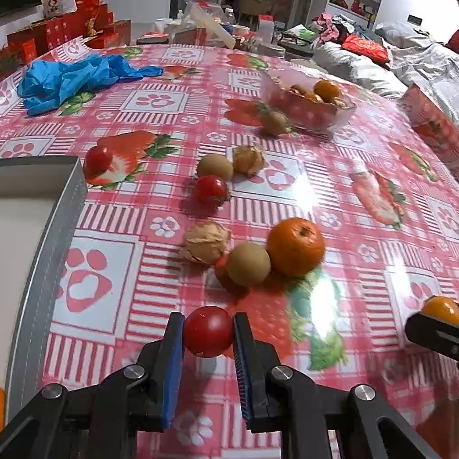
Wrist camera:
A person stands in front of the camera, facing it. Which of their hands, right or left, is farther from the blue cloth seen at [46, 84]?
left
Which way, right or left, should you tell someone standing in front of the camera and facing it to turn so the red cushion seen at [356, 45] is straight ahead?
left
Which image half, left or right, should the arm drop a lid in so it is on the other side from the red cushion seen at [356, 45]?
left
